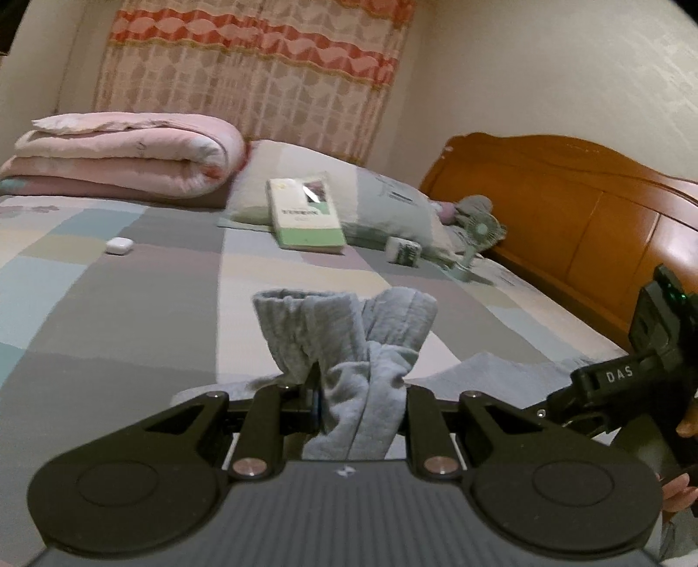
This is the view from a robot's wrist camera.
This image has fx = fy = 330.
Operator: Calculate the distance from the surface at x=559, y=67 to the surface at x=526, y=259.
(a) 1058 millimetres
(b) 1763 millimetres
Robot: a
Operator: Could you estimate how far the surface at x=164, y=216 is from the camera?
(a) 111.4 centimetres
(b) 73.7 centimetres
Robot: b
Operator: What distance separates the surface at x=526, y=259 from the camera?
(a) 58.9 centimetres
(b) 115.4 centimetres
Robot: b
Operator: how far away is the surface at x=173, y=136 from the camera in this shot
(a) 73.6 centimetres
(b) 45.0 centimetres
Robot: a
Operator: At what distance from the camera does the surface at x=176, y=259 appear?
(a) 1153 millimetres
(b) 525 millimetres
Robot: b
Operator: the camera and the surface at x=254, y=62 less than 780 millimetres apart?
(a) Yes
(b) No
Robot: b
